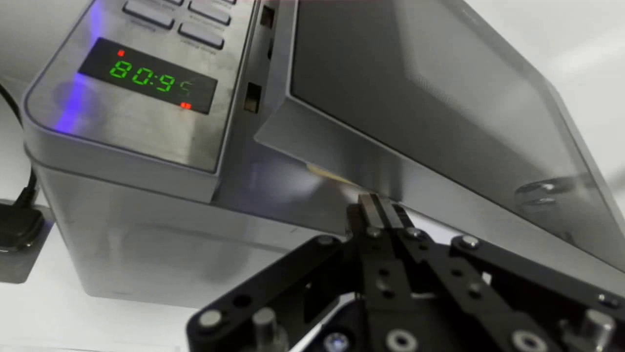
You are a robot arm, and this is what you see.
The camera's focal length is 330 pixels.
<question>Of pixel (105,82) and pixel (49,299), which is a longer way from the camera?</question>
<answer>pixel (49,299)</answer>
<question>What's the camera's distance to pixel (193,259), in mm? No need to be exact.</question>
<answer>approx. 239 millimeters</answer>
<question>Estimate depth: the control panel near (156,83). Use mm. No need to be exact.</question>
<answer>approx. 158 millimeters</answer>
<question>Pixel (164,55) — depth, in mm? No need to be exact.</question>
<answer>approx. 167 millimeters</answer>
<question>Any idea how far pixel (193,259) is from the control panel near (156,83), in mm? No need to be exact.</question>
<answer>approx. 132 millimeters</answer>
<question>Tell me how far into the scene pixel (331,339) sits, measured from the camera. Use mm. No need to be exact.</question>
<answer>approx. 79 millimeters</answer>
